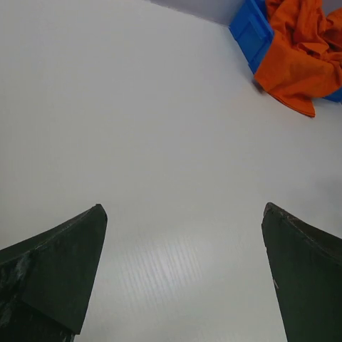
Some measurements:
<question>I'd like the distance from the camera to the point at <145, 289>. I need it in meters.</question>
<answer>0.26 meters or so.</answer>
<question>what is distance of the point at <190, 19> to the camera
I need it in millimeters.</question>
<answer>Approximately 599 millimeters.</answer>
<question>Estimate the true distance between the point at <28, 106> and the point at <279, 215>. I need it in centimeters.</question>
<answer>Estimated: 29 centimeters.</answer>
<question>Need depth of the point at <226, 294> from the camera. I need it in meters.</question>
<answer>Looks like 0.29 meters.</answer>
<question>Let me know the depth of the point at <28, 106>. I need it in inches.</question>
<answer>Roughly 12 inches.</answer>
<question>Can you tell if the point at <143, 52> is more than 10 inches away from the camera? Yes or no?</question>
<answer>yes</answer>
